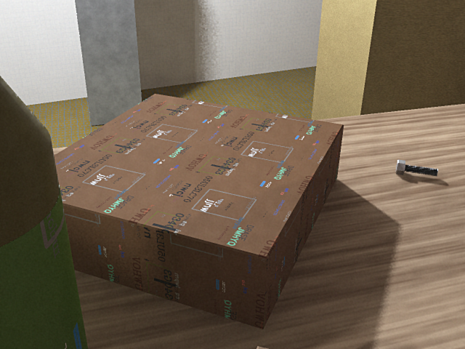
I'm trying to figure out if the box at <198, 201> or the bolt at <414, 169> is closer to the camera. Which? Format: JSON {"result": "box"}
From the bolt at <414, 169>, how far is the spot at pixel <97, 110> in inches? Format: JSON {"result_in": 71}
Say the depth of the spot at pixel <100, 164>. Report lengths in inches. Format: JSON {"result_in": 11}
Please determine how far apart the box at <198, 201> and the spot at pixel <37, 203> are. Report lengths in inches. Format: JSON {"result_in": 5}
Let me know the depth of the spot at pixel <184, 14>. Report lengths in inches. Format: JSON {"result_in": 93}
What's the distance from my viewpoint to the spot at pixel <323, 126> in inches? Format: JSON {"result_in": 13}
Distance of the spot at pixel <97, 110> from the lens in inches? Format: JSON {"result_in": 80}
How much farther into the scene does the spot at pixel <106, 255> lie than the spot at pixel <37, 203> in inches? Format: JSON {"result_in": 5}
